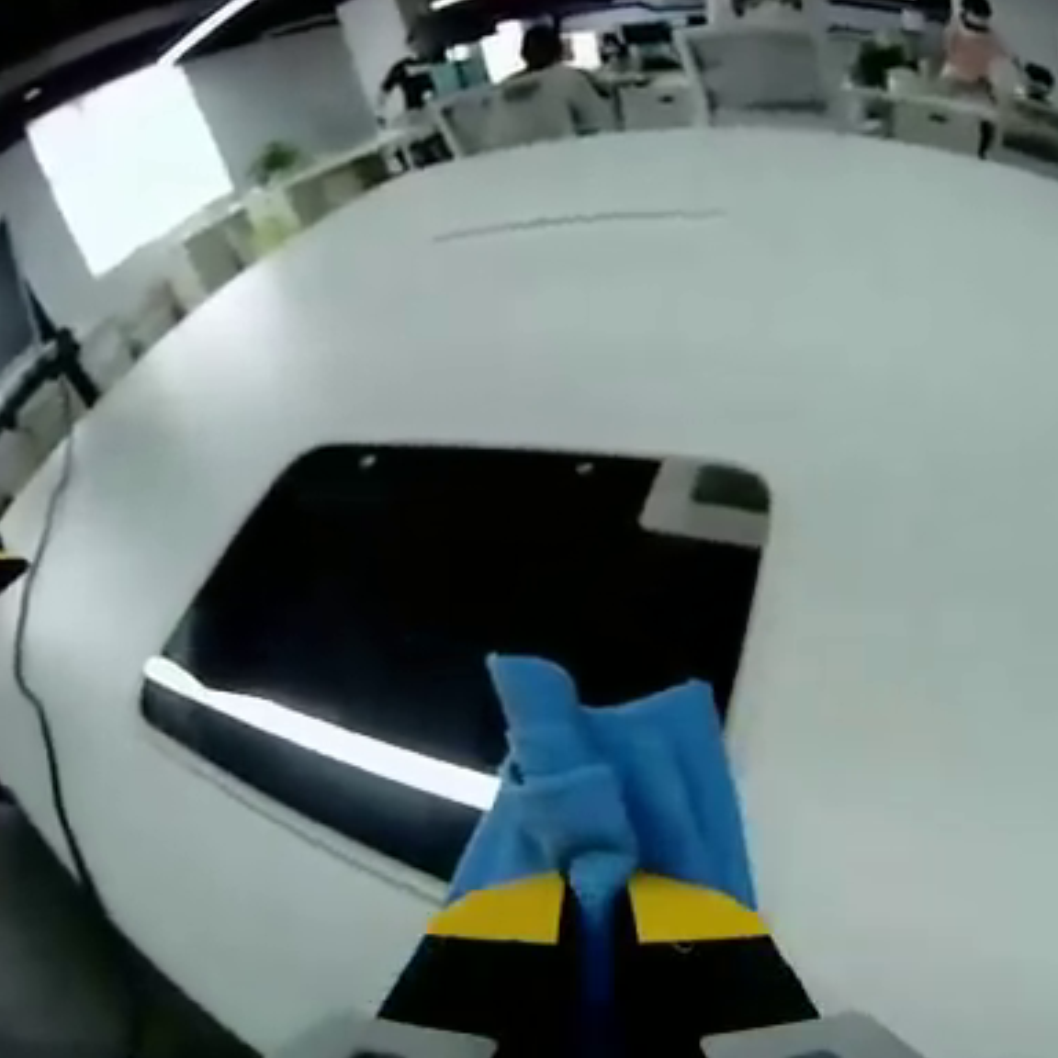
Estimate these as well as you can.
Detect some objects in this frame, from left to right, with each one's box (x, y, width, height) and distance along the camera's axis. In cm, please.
1. white office chair: [80, 320, 58, 71]; 305.4 cm
2. white office chair: [116, 281, 71, 74]; 327.7 cm
3. black glass panel: [143, 446, 617, 433]; 20.3 cm
4. white office chair: [182, 220, 66, 75]; 301.0 cm
5. green potted plant: [251, 141, 55, 46]; 269.6 cm

